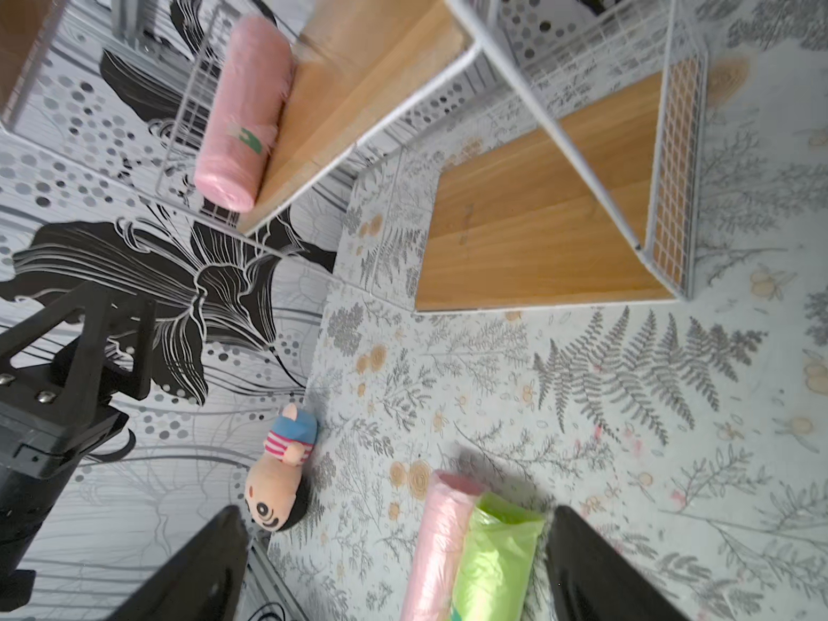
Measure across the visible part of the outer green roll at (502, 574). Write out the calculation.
Actual size: about 5.3 cm
Edges: (460, 564), (528, 580)
Size in the image = sqrt((528 - 460)^2 + (580 - 564)^2) = 70 px
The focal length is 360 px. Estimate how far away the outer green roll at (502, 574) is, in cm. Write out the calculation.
Distance = focal length * actual size / size in the image = 360 * 5.3 / 70 = 27.3 cm
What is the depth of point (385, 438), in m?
0.478
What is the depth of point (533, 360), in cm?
34.0
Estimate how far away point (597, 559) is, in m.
0.074
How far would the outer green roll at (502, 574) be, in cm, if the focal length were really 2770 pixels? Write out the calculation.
Distance = focal length * actual size / size in the image = 2770 * 5.3 / 70 = 209.7 cm
